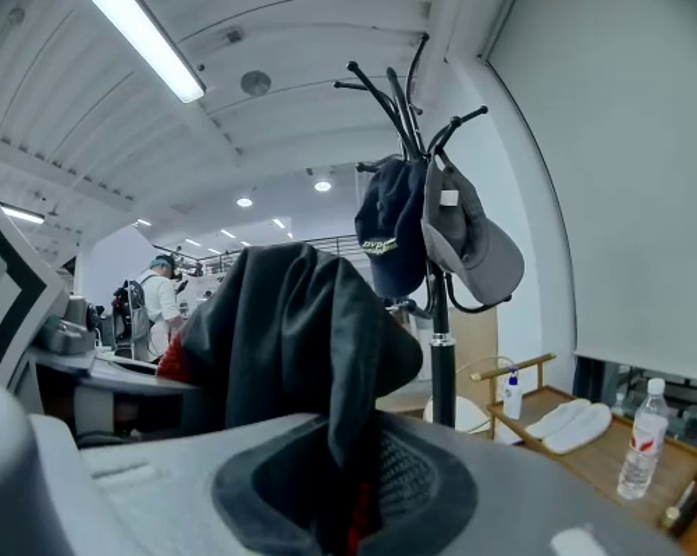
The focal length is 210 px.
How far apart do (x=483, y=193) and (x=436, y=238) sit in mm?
1048

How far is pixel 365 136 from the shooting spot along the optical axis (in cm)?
209.6

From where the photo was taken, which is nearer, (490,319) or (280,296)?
(280,296)

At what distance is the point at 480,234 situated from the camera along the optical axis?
0.351 meters

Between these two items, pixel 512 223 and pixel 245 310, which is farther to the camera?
pixel 512 223

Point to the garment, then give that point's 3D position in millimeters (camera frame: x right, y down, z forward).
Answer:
(301, 348), at (-23, 33, 95)

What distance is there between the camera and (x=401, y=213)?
1.221 ft

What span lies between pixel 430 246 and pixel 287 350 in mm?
309

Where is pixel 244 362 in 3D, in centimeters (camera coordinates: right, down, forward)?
(-5.3, 4.2, 9.5)

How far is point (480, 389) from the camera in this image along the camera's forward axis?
1.079 m

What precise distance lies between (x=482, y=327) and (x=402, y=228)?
3.796 ft

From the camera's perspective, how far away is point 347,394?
0.082 metres

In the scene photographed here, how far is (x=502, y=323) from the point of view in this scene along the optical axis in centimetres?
96.2

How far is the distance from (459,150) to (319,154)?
4.807 feet

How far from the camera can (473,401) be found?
1.119m

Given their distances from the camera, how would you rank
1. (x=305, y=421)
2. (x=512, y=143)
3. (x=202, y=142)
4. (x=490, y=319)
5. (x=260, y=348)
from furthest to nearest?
(x=202, y=142) > (x=490, y=319) > (x=512, y=143) > (x=260, y=348) > (x=305, y=421)

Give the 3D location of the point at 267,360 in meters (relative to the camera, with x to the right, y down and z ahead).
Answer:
(-0.041, 0.041, 0.095)

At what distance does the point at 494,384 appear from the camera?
2.009ft
